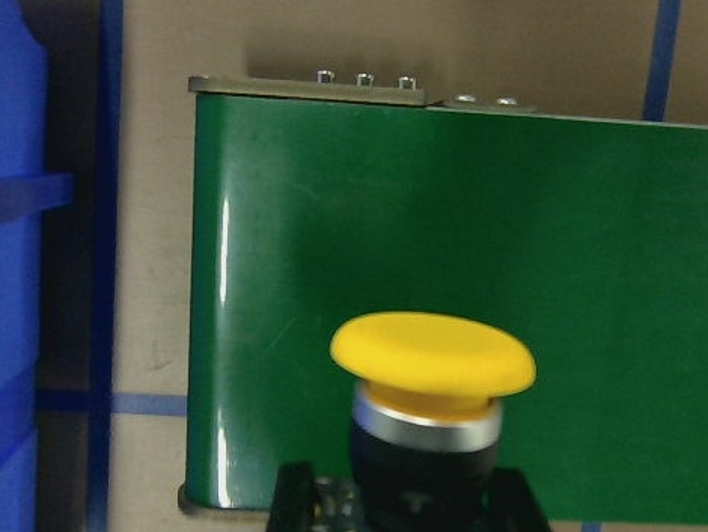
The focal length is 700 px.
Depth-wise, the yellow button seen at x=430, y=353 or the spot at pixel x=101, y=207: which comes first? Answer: the yellow button seen at x=430, y=353
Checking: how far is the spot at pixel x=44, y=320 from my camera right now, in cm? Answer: 31.9 cm
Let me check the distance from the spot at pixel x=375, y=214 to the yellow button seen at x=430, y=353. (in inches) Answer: 4.6 in
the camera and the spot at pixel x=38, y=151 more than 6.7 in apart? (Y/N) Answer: Y
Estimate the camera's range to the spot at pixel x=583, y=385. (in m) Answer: 0.262 m
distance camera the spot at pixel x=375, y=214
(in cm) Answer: 24.7 cm
